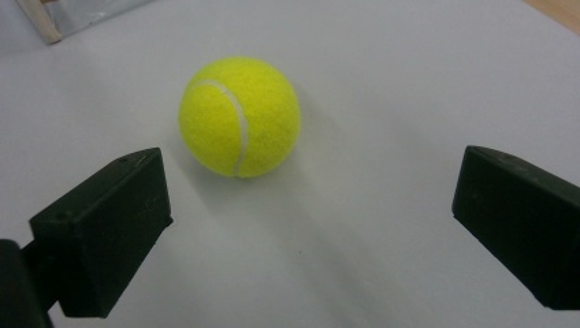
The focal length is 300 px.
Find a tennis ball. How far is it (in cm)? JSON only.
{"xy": [240, 108], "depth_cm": 13.8}
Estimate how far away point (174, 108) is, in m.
0.21
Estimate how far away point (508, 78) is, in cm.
23.2
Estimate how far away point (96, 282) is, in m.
0.06
